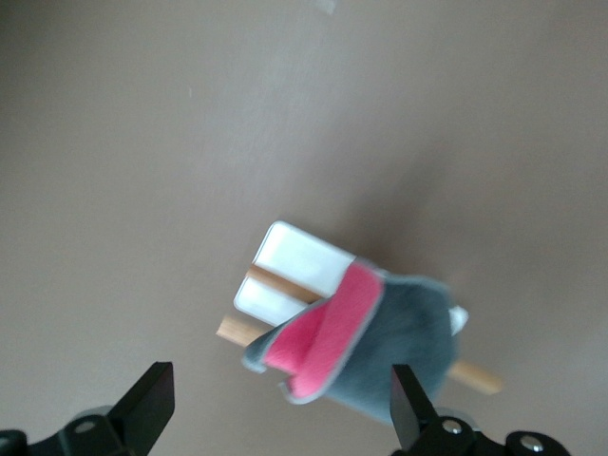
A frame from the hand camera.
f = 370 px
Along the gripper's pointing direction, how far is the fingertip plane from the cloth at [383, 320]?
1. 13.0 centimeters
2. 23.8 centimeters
1.
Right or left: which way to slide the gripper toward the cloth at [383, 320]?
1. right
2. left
1.
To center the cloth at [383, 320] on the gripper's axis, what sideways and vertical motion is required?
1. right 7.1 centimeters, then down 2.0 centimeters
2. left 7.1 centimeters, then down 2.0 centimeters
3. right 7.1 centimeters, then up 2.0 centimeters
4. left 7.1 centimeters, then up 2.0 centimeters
1.
